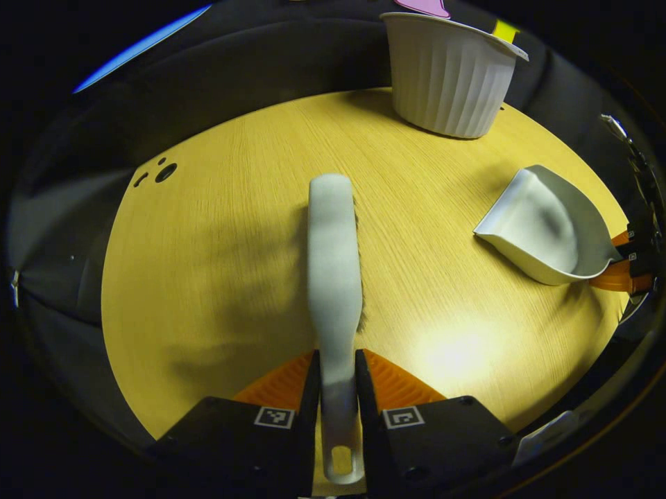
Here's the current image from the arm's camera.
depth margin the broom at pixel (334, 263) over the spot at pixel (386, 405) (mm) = 56
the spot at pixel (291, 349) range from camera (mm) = 159
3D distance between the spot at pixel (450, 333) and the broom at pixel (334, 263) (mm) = 126
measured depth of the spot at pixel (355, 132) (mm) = 295
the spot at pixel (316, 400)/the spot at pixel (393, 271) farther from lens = spot at pixel (393, 271)
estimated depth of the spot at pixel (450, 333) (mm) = 158
